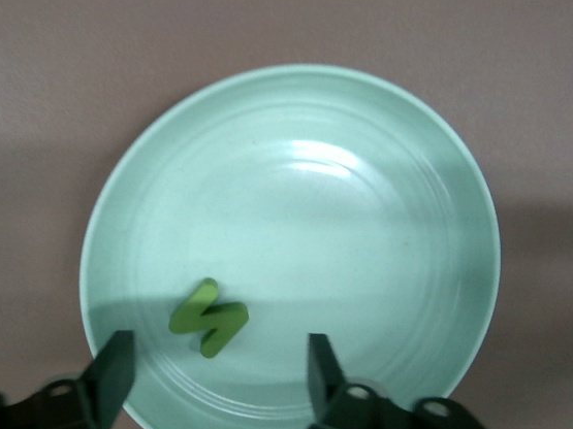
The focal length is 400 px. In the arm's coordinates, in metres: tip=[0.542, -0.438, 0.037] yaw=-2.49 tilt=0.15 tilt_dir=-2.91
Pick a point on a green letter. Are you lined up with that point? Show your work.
Green letter: at (209, 319)
Where the gripper would land: (216, 327)
Gap right in the picture: about -0.003 m
Gap up in the picture: about 0.005 m
Picture right, in the arm's axes = (cos(yaw), sin(yaw)) = (cos(-2.49), sin(-2.49)) = (-0.795, -0.606)
Picture up, in the arm's axes = (-sin(yaw), cos(yaw)) = (0.606, -0.795)
Move = gap right * picture right + gap up * picture up = -0.003 * (-0.795, -0.606) + 0.005 * (0.606, -0.795) = (0.005, -0.002) m
Goal = tip + move = (0.542, -0.438) + (0.005, -0.002) = (0.547, -0.440) m
Distance to move = sqrt(0.005^2 + (-0.002)^2) = 0.005 m
Lined up (within 0.02 m)? 0.005 < 0.02, so yes
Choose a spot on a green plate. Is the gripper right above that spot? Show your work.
Green plate: at (427, 143)
Where the gripper would land: (216, 327)
Gap right in the picture: about 0.102 m
Gap up in the picture: about 0.087 m
Picture right, in the arm's axes = (cos(yaw), sin(yaw)) = (cos(-2.49), sin(-2.49)) = (-0.795, -0.606)
Picture up, in the arm's axes = (-sin(yaw), cos(yaw)) = (0.606, -0.795)
Move = gap right * picture right + gap up * picture up = 0.102 * (-0.795, -0.606) + 0.087 * (0.606, -0.795) = (-0.028, -0.131) m
Goal = tip + move = (0.542, -0.438) + (-0.028, -0.131) = (0.514, -0.569) m
Distance to move = sqrt((-0.028)^2 + (-0.131)^2) = 0.134 m
Lined up (within 0.02 m)? 0.134 >= 0.02, so no
